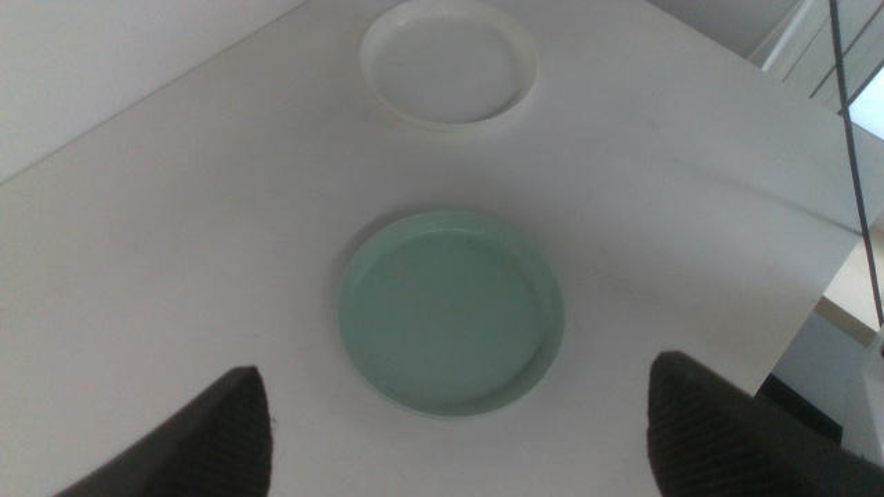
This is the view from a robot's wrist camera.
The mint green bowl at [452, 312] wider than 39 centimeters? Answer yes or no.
no
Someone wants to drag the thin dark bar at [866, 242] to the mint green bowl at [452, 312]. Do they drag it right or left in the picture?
left
